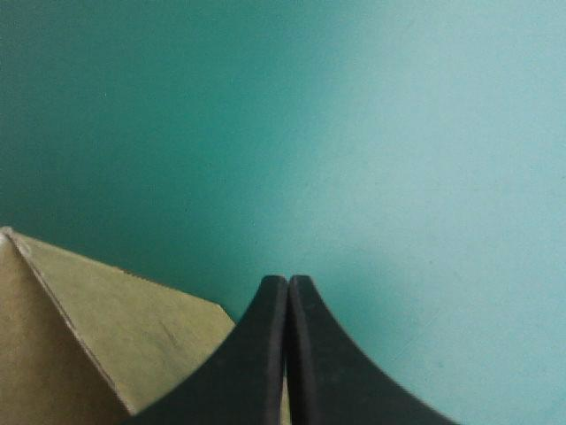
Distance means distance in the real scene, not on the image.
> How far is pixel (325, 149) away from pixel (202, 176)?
About 9.1 cm.
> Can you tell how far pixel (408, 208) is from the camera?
About 28.6 cm.
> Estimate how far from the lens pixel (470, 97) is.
About 29.0 cm.
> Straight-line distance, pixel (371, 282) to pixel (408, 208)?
About 5.3 cm.
